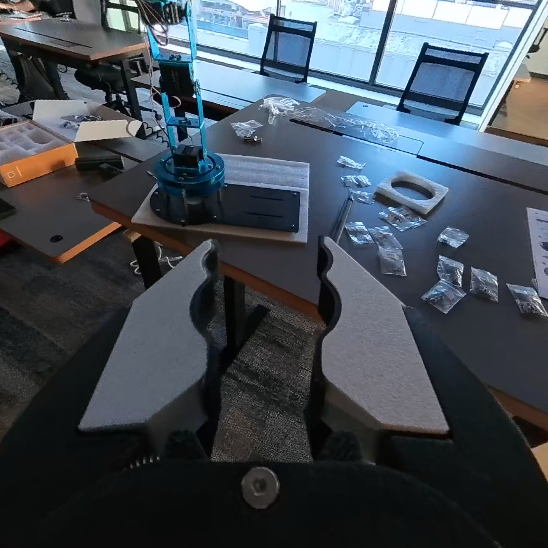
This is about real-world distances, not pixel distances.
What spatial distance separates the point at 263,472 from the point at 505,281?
0.607 meters

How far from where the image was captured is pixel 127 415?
6.5 centimetres

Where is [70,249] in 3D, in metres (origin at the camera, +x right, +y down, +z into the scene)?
(-0.640, -0.078, 0.975)

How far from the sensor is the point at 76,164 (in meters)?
1.246

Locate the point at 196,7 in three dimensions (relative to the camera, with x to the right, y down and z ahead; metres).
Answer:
(-0.979, -3.340, 3.858)

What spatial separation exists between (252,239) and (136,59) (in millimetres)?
3141

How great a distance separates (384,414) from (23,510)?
0.066 m

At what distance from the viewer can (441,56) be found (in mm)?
2235

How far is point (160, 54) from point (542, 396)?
0.663 m

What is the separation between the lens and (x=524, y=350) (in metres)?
0.434

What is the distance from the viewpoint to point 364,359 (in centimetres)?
7.7

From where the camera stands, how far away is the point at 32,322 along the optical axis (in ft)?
5.158

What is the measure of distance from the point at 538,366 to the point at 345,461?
498 millimetres

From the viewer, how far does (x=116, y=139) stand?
147.6 cm

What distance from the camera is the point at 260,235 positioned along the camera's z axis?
551mm

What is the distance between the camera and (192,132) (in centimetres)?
286.2

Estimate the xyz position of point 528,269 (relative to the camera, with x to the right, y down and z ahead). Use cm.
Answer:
(43.9, -0.9, 54.8)

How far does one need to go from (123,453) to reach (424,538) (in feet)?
0.169
